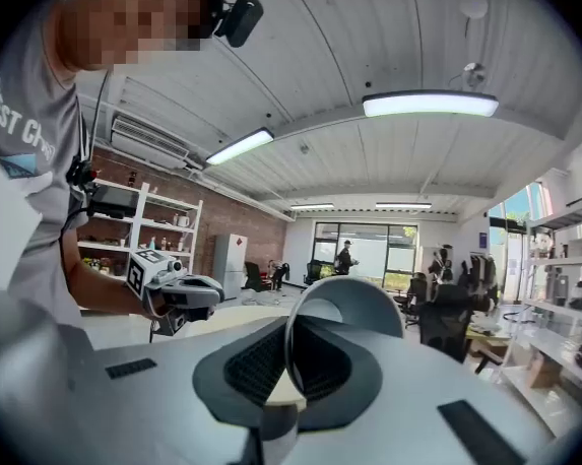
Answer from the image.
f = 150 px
<question>what is distance of point column 174, row 251 to the camera
Give it in meters.</question>
<answer>2.29 meters or so.</answer>
<question>Ranking point column 191, row 198 and point column 288, row 127 by distance from the camera, which comes out farther?</question>
<answer>I'd go with point column 191, row 198.</answer>
<question>Say how far point column 191, row 198 is from point column 258, row 193. Give it in meters.</question>
<answer>Somewhere around 2.10 meters.</answer>
<question>Would you say point column 174, row 202 sits under 4 meters away from the camera? Yes or no?</question>
<answer>yes</answer>
<question>distance point column 288, row 127 and point column 387, row 132
Give it in meters.</question>
<answer>I'd say 1.34 meters.</answer>
